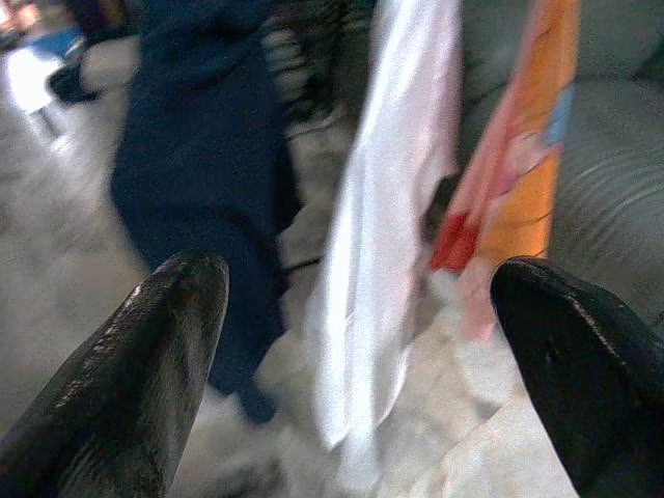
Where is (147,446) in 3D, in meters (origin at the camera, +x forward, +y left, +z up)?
(0.063, 0.028, -0.030)

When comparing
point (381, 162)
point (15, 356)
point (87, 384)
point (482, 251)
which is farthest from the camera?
point (15, 356)

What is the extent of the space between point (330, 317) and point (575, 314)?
1.266 ft

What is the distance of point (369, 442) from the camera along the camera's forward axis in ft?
2.124

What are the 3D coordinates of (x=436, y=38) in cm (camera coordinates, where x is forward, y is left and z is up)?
(52.9, -12.5, 26.2)

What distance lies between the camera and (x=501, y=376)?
3.072ft

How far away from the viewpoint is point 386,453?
0.823 metres

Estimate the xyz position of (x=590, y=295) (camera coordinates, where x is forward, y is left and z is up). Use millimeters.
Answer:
(74, -45, -8)

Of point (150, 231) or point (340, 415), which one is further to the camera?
point (340, 415)

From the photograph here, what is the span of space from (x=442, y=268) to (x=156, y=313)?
2.265 ft

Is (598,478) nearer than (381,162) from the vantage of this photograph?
Yes

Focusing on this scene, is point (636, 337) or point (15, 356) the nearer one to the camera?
point (636, 337)

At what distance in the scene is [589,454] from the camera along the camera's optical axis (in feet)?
0.227

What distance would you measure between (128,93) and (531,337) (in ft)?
1.106

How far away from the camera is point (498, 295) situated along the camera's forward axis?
100 mm

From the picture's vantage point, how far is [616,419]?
0.063 m

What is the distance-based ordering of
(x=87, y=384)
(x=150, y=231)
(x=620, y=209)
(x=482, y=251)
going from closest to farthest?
(x=87, y=384), (x=150, y=231), (x=482, y=251), (x=620, y=209)

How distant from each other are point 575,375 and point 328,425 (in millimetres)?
540

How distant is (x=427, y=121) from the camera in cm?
57.2

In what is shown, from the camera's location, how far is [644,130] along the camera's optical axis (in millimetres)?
878

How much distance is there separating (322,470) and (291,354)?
0.259 metres

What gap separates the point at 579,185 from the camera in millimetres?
755

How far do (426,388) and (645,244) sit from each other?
49.4 centimetres
